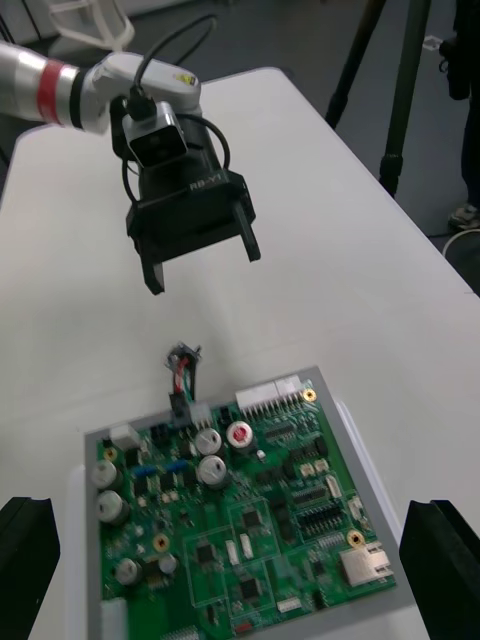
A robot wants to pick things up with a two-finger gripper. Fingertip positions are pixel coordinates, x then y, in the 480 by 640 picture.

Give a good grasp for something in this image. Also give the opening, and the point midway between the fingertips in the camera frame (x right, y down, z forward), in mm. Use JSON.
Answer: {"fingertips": [[106, 444], [151, 436]], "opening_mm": 35, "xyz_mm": [-79, 89, 293]}

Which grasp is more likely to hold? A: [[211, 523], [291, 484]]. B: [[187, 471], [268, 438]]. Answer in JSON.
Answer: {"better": "B", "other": "misses"}

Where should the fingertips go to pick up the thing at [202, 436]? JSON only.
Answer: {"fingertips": [[185, 451], [266, 437]]}

